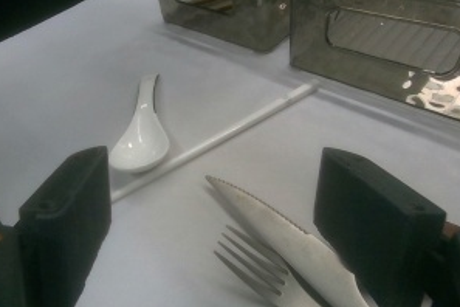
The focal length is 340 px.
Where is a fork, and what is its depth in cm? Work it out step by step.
Location: (273, 281)
Endpoints: (260, 295), (286, 262)
Size in pixels = √((286 − 260)² + (295 − 262)²) = 42 px
Real size ≈ 2.2 cm
Depth = focal length × real size / size in pixels = 340 × 2.2 / 42 = 17.8 cm
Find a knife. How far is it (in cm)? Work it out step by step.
Location: (307, 253)
Endpoints: (288, 263), (314, 236)
Size in pixels = √((314 − 288)² + (263 − 236)²) = 37 px
Real size ≈ 1.9 cm
Depth = focal length × real size / size in pixels = 340 × 1.9 / 37 = 17.5 cm
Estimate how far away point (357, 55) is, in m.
0.240
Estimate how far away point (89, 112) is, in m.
0.303
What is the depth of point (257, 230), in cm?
18.9
